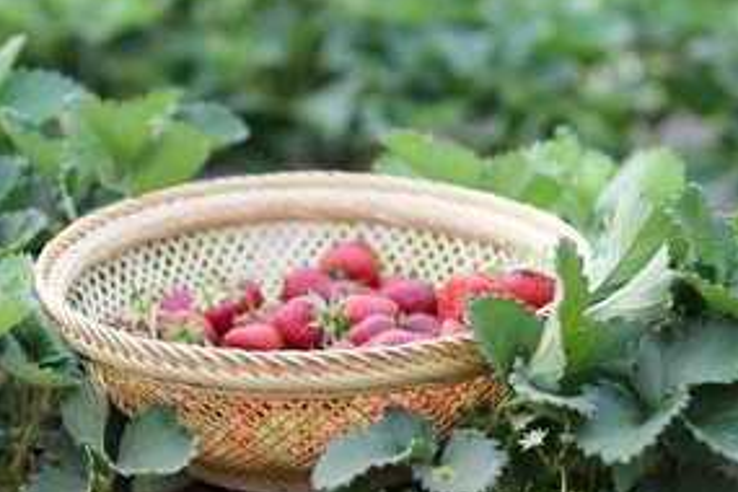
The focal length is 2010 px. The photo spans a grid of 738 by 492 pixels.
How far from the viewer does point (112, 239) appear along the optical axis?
2.68 m

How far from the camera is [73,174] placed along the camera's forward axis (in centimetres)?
298

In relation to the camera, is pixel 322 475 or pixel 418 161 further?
pixel 418 161

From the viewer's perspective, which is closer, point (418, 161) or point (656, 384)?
point (656, 384)

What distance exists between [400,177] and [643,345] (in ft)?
2.33

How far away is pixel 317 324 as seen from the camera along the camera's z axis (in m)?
2.49

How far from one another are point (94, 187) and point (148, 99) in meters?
0.19

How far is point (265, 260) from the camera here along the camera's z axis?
286cm

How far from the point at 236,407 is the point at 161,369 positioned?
10cm

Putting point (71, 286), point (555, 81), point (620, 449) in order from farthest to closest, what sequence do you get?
point (555, 81)
point (71, 286)
point (620, 449)

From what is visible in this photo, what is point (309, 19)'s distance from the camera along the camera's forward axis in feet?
14.6

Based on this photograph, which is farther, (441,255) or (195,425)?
(441,255)

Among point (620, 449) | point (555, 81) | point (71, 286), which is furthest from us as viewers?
point (555, 81)

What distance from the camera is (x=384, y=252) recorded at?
2835 millimetres

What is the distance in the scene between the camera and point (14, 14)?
14.3 feet

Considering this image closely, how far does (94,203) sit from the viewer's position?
118 inches

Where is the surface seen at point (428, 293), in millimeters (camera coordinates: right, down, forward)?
(77, 62, 2624)

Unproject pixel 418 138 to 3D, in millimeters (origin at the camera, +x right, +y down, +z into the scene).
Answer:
(73, -159, 2974)

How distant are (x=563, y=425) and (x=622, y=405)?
8 centimetres

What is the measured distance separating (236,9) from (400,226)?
5.51ft

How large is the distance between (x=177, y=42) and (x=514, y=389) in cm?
233

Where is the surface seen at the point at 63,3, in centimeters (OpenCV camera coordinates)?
(-68, -54, 446)

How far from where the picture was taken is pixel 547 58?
4288 mm
